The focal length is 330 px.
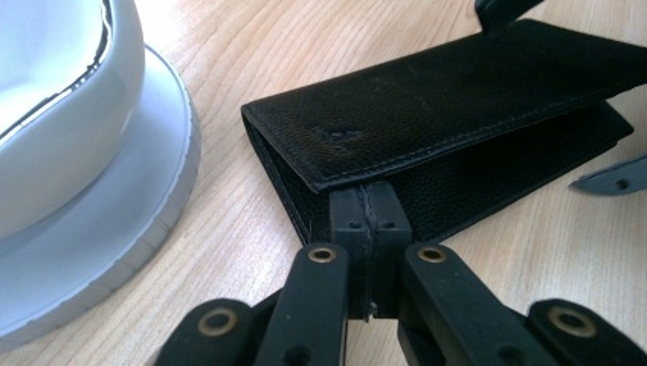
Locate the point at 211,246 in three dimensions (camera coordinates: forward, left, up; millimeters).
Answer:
(141, 48, -27)

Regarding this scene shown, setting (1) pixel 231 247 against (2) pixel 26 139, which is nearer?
(2) pixel 26 139

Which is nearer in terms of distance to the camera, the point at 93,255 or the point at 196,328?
the point at 196,328

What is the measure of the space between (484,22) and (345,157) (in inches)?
3.04

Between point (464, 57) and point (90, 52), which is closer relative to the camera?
point (90, 52)

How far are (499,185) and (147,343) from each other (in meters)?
0.17

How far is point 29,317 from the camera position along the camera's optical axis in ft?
0.36

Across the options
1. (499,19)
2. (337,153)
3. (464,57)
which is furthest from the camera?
(464,57)

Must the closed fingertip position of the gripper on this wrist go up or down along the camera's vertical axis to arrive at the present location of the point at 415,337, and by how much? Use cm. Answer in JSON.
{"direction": "down", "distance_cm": 2.5}

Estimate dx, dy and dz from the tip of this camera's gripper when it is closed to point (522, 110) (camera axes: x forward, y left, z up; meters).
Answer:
(0.002, -0.060, 0.033)

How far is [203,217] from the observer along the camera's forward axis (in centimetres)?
14.7

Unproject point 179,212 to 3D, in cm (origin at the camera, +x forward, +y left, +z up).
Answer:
(14.4, 6.3, -1.3)

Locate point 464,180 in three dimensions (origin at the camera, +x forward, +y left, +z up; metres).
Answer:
(0.157, -0.067, 0.001)

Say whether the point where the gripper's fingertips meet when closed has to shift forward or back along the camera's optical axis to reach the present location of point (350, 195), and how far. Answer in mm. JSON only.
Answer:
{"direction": "back", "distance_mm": 24}

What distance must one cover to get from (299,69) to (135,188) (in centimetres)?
11.1

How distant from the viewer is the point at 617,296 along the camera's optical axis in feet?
0.47

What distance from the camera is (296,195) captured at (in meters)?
0.14

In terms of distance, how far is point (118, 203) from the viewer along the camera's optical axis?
0.13 metres

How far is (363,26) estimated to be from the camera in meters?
0.22

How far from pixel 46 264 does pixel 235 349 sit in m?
0.11

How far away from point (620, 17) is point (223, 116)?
294 mm

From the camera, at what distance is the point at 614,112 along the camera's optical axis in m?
0.19

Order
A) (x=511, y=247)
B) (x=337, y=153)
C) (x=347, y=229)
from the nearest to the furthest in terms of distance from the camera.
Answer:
(x=347, y=229) < (x=337, y=153) < (x=511, y=247)

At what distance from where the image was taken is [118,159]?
14.2 cm

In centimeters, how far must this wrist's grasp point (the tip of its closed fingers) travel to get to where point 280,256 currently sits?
4.6

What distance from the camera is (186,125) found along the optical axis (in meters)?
0.15

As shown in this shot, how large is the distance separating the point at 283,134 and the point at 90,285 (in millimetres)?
88
